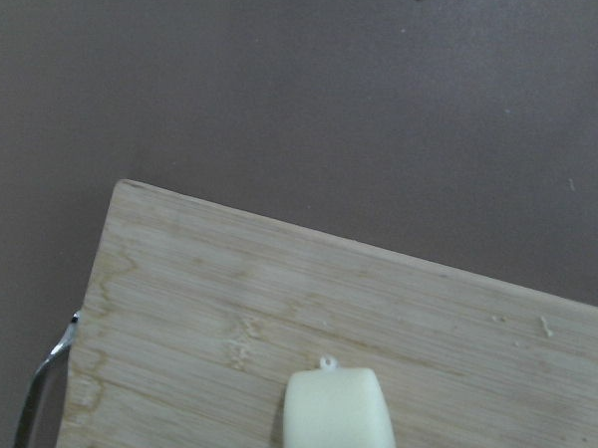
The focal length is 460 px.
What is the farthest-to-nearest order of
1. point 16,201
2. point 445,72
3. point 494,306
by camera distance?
point 16,201
point 445,72
point 494,306

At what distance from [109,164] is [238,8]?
96 millimetres

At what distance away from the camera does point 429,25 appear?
0.205 meters

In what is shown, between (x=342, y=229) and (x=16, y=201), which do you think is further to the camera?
(x=16, y=201)

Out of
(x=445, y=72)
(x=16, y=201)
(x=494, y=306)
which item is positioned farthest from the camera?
(x=16, y=201)

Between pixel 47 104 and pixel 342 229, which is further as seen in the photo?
pixel 47 104

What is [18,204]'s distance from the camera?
0.225 metres

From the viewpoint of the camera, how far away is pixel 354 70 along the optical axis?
208 mm

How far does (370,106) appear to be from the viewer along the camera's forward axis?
20.7 centimetres

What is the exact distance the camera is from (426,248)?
0.201m

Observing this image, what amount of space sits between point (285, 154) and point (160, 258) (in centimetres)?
7.2

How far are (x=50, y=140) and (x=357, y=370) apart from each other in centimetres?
18.0

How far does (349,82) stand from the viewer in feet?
0.683

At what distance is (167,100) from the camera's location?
218 mm

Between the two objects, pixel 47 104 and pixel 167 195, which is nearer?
pixel 167 195

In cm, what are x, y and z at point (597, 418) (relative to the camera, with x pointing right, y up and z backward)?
(11.3, -7.4, -17.4)

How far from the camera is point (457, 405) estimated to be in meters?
0.180

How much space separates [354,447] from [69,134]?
7.45 inches

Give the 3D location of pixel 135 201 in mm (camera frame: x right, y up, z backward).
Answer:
(-71, 10, -200)

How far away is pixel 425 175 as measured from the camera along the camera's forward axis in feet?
0.665

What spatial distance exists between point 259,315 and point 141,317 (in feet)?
0.169

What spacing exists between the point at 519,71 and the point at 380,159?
0.231 ft

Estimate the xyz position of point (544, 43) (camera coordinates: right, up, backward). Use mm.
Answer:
(106, 78, -199)
